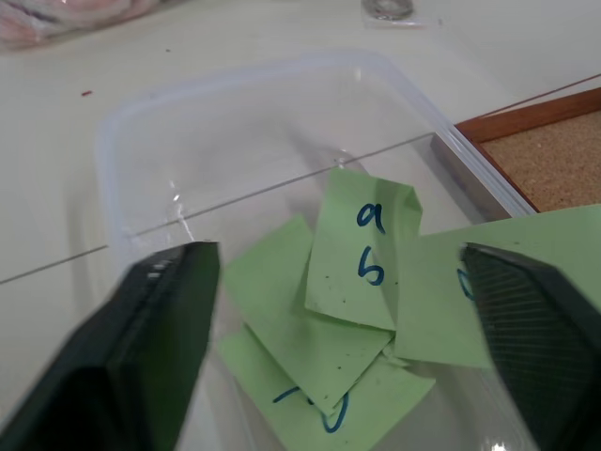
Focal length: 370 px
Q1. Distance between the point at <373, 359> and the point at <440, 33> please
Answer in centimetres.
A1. Somewhere around 28.9 cm.

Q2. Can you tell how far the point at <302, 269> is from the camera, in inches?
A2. Somewhere near 7.0 in.

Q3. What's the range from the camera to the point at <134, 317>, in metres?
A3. Roughly 0.061 m from the viewpoint.

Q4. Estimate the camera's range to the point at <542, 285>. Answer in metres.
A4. The point at <542, 285> sits about 0.069 m away.

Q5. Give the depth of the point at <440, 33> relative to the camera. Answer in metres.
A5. Close to 0.316 m.

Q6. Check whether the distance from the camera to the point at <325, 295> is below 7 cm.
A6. no

